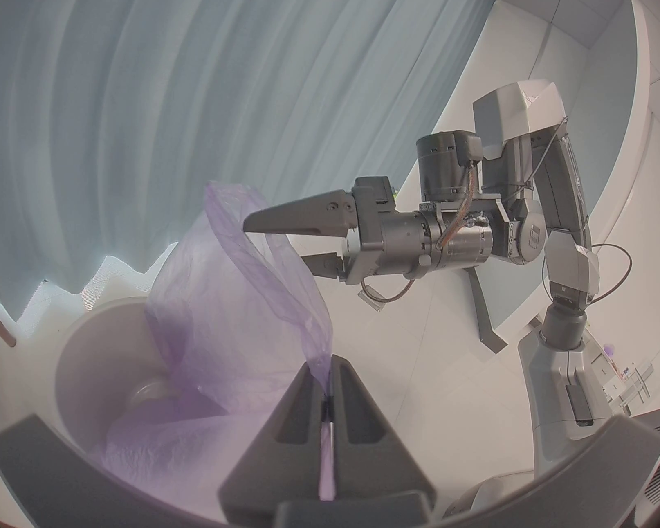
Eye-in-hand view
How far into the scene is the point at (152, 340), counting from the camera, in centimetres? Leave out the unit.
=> 25.9
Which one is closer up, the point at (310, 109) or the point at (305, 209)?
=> point at (305, 209)
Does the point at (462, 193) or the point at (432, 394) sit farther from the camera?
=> point at (432, 394)
